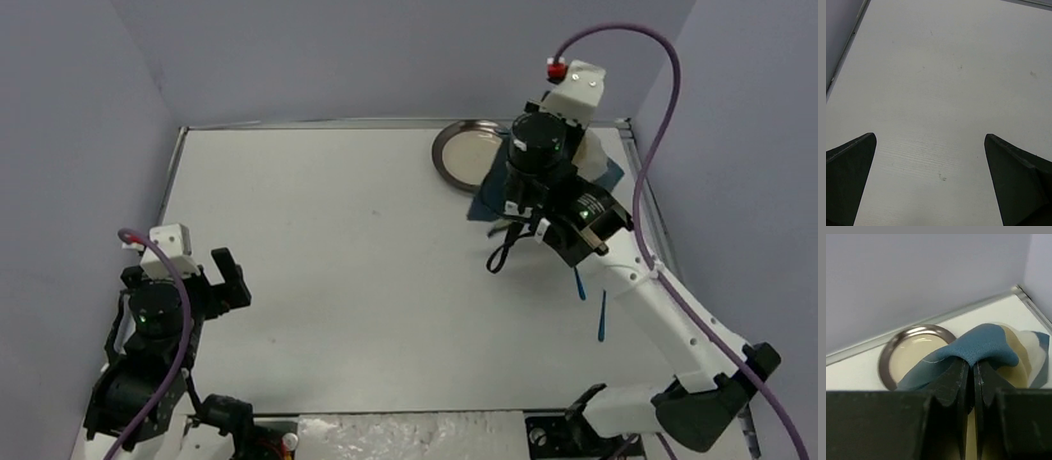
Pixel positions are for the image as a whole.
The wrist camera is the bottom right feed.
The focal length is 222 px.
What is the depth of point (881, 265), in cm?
52.8
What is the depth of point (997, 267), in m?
0.713
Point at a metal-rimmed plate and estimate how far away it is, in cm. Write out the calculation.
Location: (908, 353)
Endpoints: (879, 375), (938, 326)
Apparent size = √((938 − 879)² + (375 − 326)²) = 77 px
True size ≈ 21.0 cm
Distance from the camera = focal length × true size ÷ apparent size = 222 × 21.0 ÷ 77 = 60.5 cm
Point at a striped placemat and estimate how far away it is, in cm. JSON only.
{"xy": [987, 344], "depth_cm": 12.8}
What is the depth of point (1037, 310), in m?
0.733
